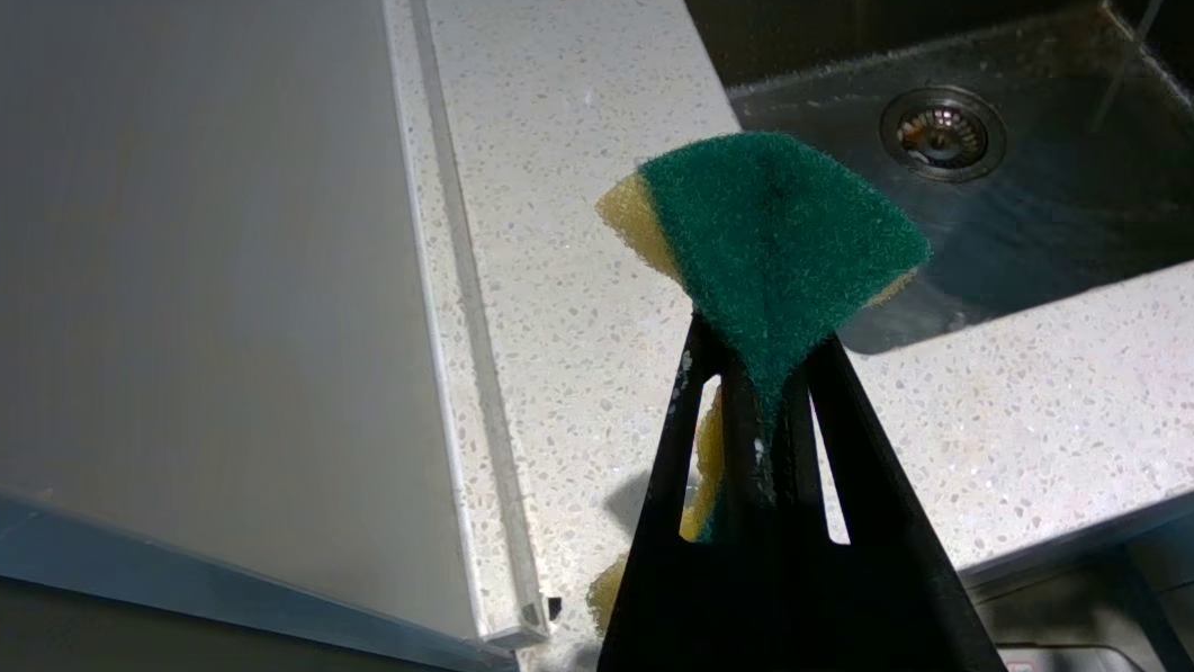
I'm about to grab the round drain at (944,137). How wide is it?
116 mm
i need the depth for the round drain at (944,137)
687 mm
